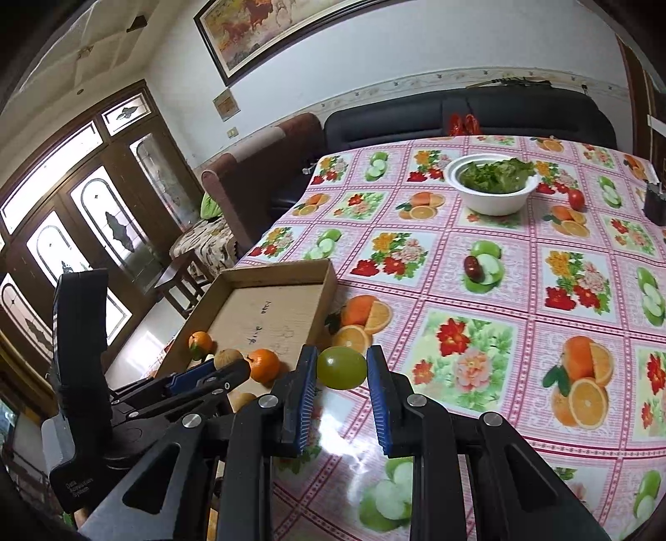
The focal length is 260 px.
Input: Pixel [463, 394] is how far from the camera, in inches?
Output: 7.2 in
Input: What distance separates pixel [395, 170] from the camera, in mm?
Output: 479 mm
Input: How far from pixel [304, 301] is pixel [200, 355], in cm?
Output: 16.1 cm
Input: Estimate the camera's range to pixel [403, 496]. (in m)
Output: 0.139 m
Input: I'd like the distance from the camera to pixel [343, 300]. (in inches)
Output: 12.3 in
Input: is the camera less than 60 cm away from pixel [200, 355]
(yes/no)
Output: Yes
